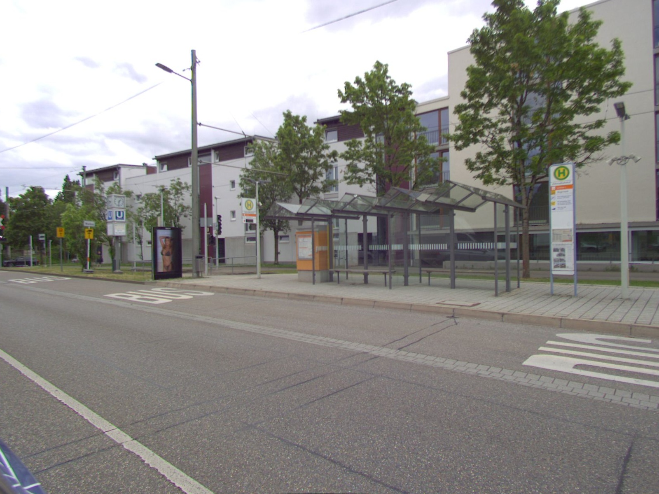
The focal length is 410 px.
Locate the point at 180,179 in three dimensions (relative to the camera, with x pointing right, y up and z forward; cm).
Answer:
(-1491, 658, 4091)

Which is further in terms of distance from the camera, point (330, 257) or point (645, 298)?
point (330, 257)

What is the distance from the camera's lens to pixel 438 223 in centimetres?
3002

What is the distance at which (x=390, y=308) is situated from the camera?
9.56 metres

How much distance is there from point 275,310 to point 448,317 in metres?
4.09

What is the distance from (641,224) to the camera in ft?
62.7

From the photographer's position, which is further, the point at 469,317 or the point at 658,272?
the point at 658,272

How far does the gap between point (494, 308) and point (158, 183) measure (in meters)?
41.1

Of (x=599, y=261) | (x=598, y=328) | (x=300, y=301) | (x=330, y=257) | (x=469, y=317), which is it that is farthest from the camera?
(x=599, y=261)

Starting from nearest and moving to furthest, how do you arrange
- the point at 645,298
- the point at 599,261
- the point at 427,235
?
the point at 645,298 → the point at 599,261 → the point at 427,235

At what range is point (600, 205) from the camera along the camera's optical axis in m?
21.3

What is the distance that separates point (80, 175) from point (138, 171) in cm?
825

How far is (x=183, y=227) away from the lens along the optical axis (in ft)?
134

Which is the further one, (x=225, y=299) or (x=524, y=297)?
(x=225, y=299)

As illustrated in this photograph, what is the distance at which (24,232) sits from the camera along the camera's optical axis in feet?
169

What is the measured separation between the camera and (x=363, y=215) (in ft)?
44.4

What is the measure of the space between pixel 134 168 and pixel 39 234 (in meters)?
19.1

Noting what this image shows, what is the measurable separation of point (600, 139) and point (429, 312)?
37.7ft

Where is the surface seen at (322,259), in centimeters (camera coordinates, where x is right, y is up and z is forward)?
(-25, -43, 1441)

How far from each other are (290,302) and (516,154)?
11643mm

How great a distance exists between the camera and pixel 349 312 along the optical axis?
9.41 metres

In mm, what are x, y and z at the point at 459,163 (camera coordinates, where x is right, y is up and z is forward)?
(8180, 5158, 26107)

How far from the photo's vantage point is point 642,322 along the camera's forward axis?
22.1 ft
